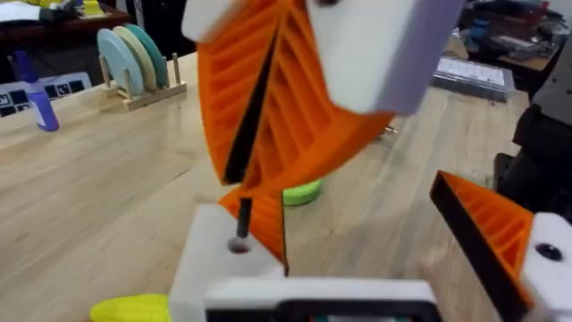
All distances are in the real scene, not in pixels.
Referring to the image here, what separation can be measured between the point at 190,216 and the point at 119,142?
0.19m

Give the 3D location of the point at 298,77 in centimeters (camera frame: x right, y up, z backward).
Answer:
(0.6, 3.1, -11.8)

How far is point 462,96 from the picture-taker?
0.76 metres

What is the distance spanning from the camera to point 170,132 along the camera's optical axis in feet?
1.70

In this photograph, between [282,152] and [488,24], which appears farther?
[488,24]

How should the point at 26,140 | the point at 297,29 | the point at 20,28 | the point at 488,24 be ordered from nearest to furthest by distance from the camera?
the point at 297,29, the point at 26,140, the point at 20,28, the point at 488,24

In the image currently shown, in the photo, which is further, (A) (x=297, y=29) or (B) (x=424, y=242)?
(B) (x=424, y=242)

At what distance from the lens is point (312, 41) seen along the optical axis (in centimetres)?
11.1

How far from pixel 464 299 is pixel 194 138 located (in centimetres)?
41.1

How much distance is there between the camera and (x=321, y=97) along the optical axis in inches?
4.36

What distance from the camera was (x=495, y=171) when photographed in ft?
1.66

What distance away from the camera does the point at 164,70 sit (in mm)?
579

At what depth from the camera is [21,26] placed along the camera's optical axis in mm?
1160

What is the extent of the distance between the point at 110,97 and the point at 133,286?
0.41 metres

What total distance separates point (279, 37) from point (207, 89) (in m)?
0.04

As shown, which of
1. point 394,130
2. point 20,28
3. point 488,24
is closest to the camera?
point 394,130

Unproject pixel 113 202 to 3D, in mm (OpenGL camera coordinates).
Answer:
(-201, -45, -386)

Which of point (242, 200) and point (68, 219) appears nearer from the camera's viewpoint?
point (242, 200)

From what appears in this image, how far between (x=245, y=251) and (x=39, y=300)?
282 mm

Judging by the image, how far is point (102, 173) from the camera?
1.394 feet

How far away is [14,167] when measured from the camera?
0.42 meters

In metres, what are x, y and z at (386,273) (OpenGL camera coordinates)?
(0.108, -0.114, -0.342)

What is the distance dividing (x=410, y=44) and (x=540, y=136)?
0.39m
